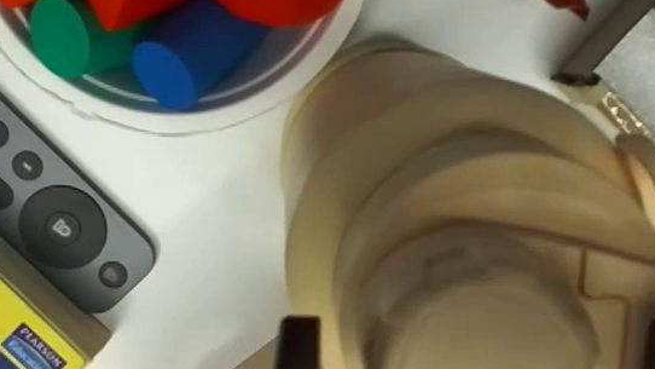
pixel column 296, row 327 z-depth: 15 cm.
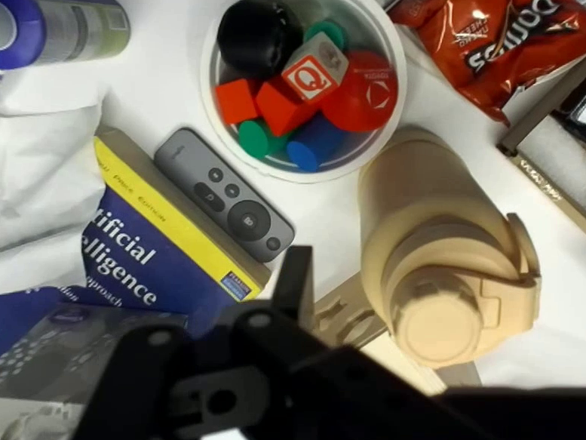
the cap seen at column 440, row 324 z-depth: 24 cm.
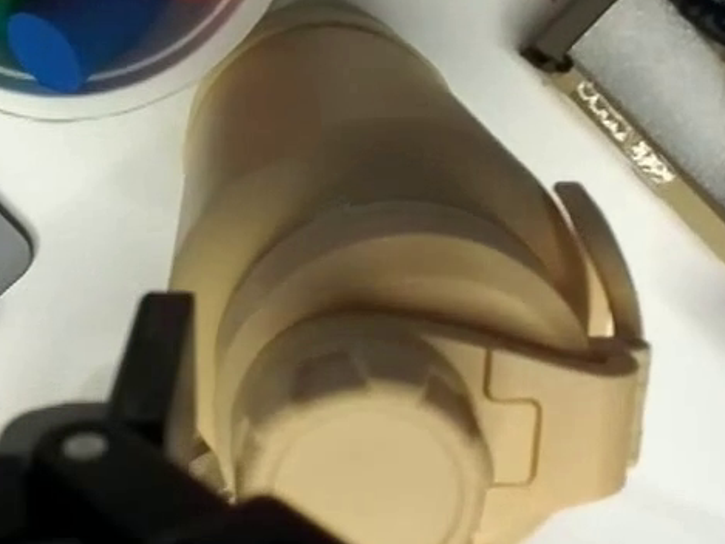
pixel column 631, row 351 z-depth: 20 cm.
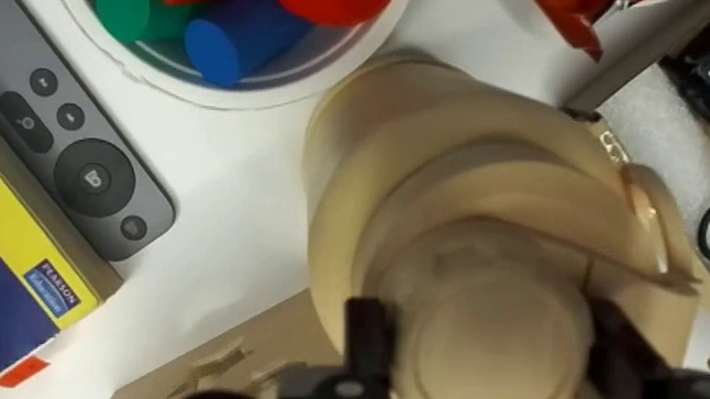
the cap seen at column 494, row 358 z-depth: 15 cm.
